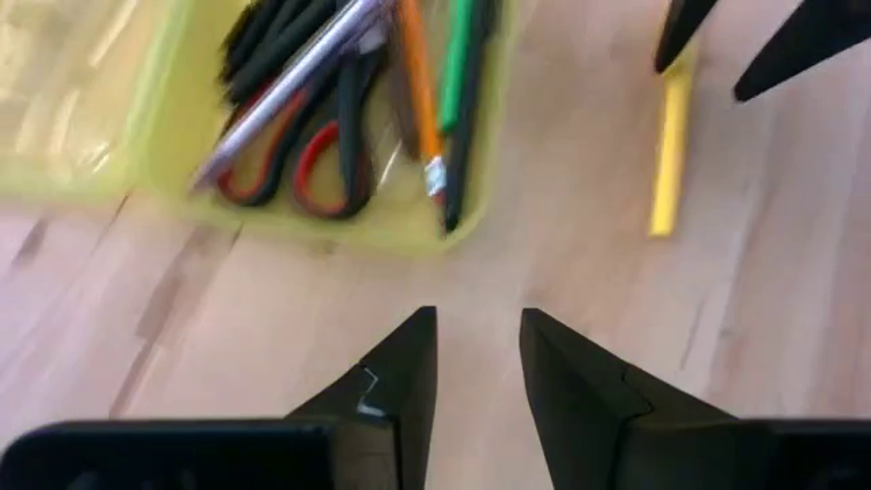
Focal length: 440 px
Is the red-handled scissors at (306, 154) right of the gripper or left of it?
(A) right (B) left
B
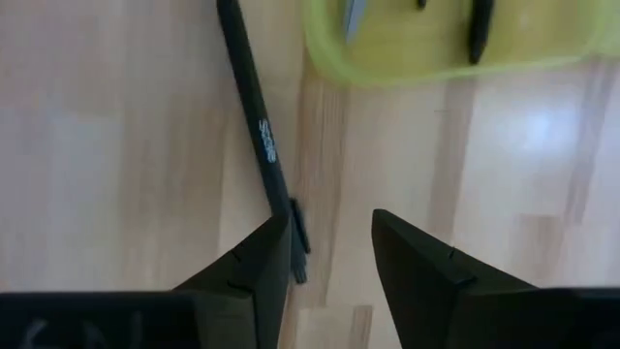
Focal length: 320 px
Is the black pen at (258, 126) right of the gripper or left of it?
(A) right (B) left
B
